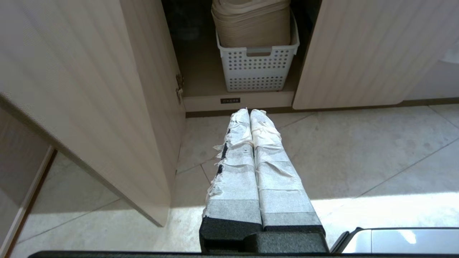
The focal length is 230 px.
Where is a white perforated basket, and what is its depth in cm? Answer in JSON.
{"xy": [255, 65], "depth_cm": 78.6}
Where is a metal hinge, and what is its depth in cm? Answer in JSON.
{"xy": [179, 77], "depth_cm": 78.1}
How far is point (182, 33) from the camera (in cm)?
111.5
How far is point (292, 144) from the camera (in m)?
0.85
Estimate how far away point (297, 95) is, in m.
0.81
